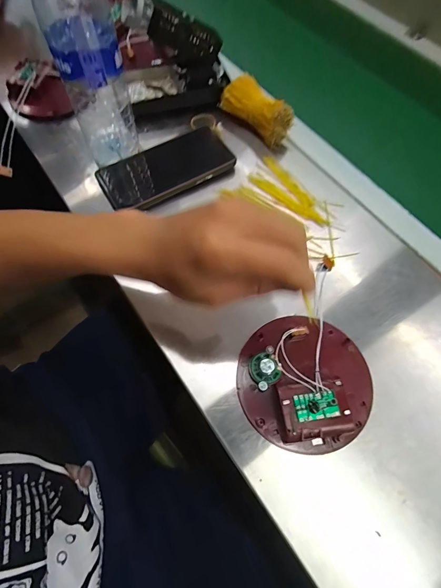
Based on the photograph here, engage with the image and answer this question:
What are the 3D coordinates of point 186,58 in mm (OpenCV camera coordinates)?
(-48, -331, 435)

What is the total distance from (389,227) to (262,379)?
9.70 inches

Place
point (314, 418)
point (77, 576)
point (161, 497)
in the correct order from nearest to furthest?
1. point (314, 418)
2. point (77, 576)
3. point (161, 497)

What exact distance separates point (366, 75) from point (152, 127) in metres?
0.528

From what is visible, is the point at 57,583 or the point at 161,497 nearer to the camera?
the point at 57,583

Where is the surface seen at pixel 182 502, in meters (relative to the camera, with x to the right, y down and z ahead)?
(-0.056, 0.310, 0.461)

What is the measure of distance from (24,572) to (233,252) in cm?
31.0

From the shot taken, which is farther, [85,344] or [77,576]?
[85,344]

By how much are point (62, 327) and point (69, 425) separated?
152 mm

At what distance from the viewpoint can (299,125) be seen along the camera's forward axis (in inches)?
16.12

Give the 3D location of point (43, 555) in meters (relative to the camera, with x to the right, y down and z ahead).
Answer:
(-0.150, 0.222, 0.264)

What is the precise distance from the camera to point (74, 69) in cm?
29.7

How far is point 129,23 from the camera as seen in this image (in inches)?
14.25

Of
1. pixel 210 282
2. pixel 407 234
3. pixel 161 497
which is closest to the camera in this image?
pixel 210 282

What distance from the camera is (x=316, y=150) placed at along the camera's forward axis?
16.19 inches

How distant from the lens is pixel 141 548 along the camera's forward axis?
1.397 feet

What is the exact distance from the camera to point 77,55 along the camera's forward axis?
0.920ft

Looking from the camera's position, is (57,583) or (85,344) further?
(85,344)

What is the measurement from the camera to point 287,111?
1.264 ft

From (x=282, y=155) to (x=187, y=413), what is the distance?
0.429 meters

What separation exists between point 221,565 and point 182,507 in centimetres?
8.7

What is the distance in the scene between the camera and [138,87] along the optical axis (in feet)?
1.463

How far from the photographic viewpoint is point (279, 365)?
0.927 ft
